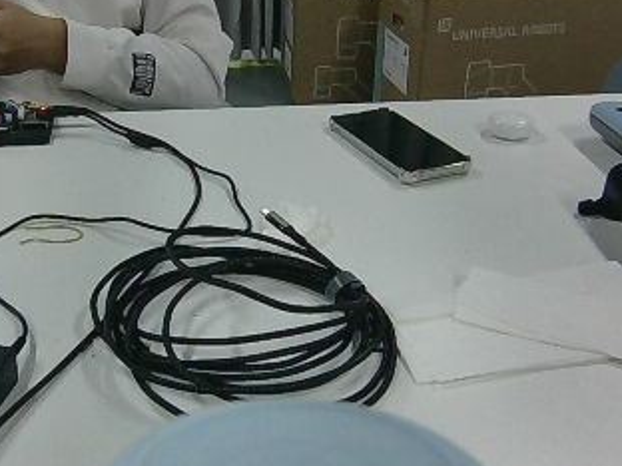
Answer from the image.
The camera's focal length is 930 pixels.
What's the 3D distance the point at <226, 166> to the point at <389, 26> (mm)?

1923mm

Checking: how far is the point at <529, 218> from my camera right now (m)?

0.859m

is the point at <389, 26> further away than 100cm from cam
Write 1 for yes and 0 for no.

1

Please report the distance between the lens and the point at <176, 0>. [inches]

51.7in

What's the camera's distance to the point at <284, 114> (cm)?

106.2cm

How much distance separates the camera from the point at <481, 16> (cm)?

252.4cm

